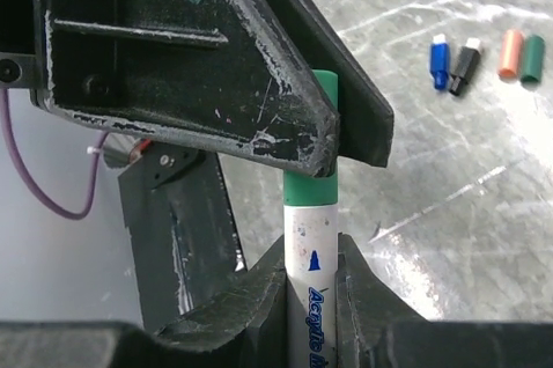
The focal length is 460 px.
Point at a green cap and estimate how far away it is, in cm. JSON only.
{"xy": [533, 50], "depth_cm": 30.0}
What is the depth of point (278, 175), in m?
0.388
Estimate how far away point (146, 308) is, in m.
0.413
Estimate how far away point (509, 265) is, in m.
0.278
